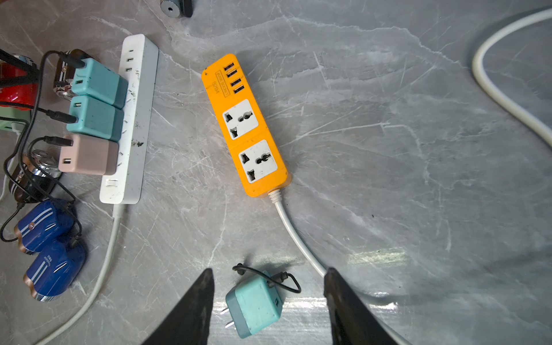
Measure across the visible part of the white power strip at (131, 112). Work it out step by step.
Physical size ≈ 21.9 cm
Edge pixels: (118, 203), (144, 35)
Size in the image = √((144 - 118)² + (203 - 35)²) = 170 px
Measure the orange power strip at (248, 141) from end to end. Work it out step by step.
Physical size ≈ 15.8 cm
Edge pixels: (213, 64), (271, 190)
Size in the image = √((271 - 213)² + (190 - 64)²) = 139 px
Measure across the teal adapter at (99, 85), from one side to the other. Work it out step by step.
Physical size ≈ 4.0 cm
Edge pixels: (95, 98), (106, 67)
Size in the image = √((106 - 95)² + (98 - 67)²) = 33 px
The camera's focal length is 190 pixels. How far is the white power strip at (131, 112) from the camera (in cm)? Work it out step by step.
Distance from the camera = focal length × physical size / size in the image = 190 × 21.9 / 170 = 24.5 cm
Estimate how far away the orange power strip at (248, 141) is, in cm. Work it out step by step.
Distance from the camera = focal length × physical size / size in the image = 190 × 15.8 / 139 = 21.6 cm
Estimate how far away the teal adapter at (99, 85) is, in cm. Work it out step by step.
Distance from the camera = focal length × physical size / size in the image = 190 × 4.0 / 33 = 23.0 cm
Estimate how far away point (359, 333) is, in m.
0.06
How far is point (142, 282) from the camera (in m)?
0.25
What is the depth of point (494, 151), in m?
0.18
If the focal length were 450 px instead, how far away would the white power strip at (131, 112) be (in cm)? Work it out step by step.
Distance from the camera = focal length × physical size / size in the image = 450 × 21.9 / 170 = 58.0 cm
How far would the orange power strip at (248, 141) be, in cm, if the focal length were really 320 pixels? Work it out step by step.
Distance from the camera = focal length × physical size / size in the image = 320 × 15.8 / 139 = 36.4 cm
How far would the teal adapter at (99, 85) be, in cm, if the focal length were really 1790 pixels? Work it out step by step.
Distance from the camera = focal length × physical size / size in the image = 1790 × 4.0 / 33 = 217.0 cm
